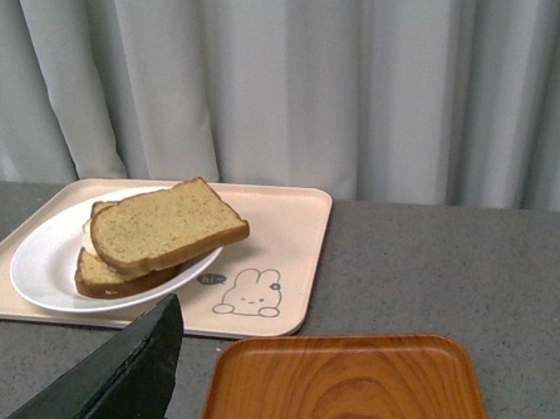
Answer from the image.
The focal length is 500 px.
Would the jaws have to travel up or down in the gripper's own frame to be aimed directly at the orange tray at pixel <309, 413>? down
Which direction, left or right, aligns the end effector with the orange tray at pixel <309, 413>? left
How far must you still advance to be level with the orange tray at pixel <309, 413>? 185mm
